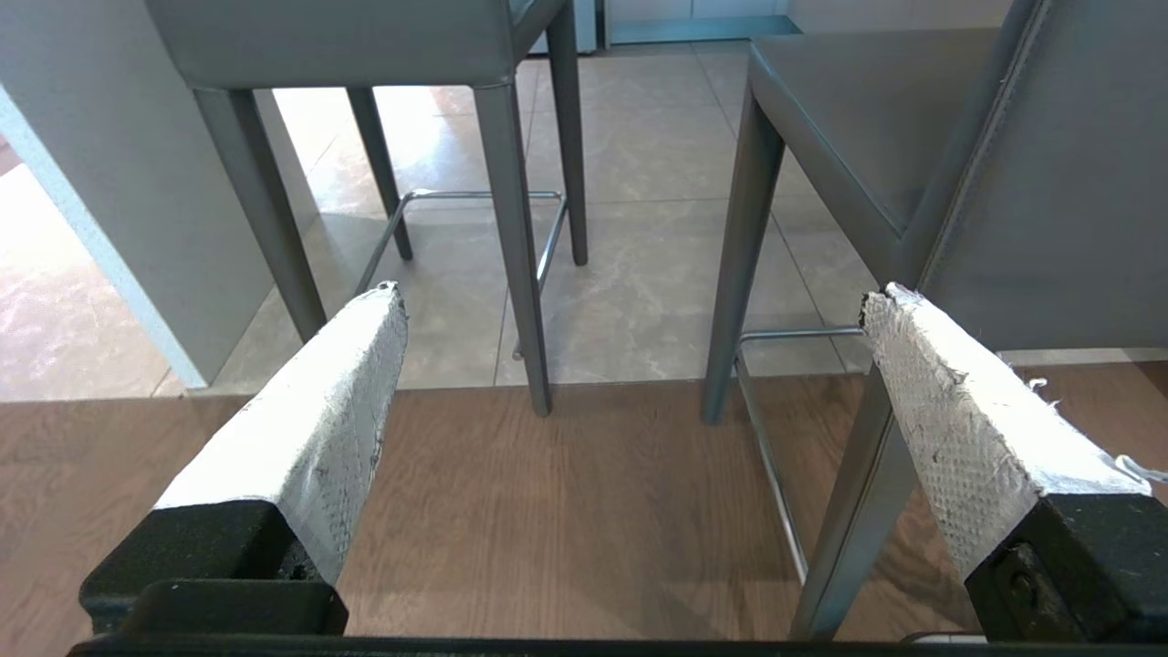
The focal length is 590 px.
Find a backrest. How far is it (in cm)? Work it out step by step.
Position in the image: (245, 44)
Edges: (166, 44), (511, 44)
Span in the image = 511 - 166 = 345 px
Actual span ≈ 36.2 cm
Depth = focal length * actual span / span in the image = 590 * 36.2 / 345 = 61.9 cm
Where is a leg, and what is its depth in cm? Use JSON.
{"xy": [229, 110], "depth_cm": 65.1}
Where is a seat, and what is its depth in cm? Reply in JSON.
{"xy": [975, 138], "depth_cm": 23.4}
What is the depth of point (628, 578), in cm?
75.2
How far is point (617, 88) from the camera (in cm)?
197.3
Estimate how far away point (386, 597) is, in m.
0.745
